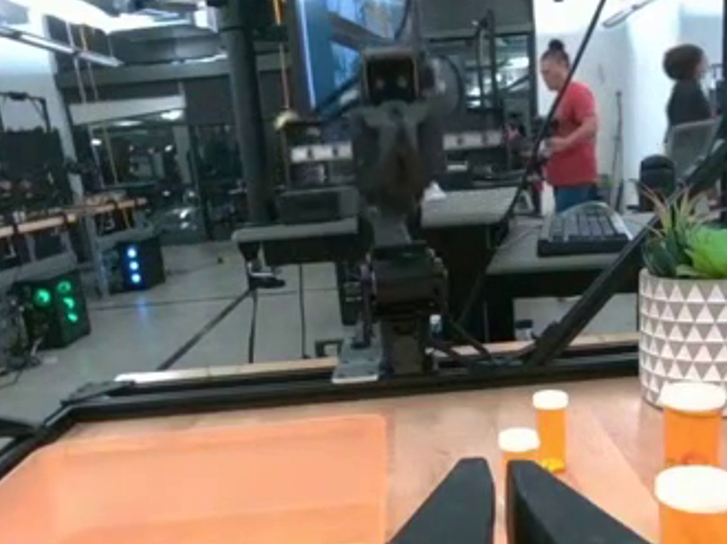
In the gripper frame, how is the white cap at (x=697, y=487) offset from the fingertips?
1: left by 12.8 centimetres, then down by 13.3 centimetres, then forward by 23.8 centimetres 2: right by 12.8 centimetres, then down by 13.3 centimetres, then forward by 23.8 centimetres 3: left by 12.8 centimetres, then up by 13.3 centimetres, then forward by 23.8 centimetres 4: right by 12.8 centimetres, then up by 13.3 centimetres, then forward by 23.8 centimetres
2
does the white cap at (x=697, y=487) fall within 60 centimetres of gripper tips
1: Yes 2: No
1
